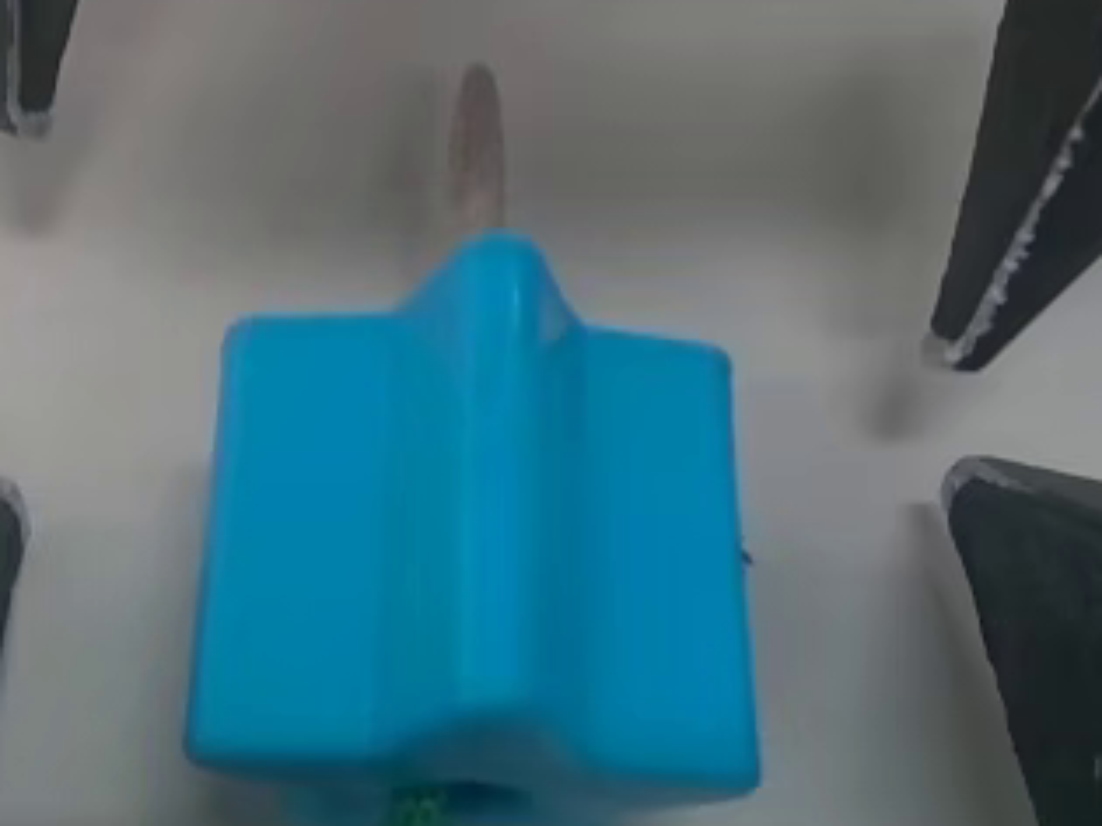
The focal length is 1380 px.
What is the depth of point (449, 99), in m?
0.122
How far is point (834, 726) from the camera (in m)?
0.098
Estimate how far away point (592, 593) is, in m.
0.077
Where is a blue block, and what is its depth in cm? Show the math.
Location: (477, 561)
Endpoints: (213, 527), (740, 552)
Size in the image = √((740 - 213)² + (552 - 527)²) = 528 px
Physical size ≈ 3.1 cm
Distance from the camera = focal length · physical size / size in the image = 1380 · 3.1 / 528 = 8.1 cm
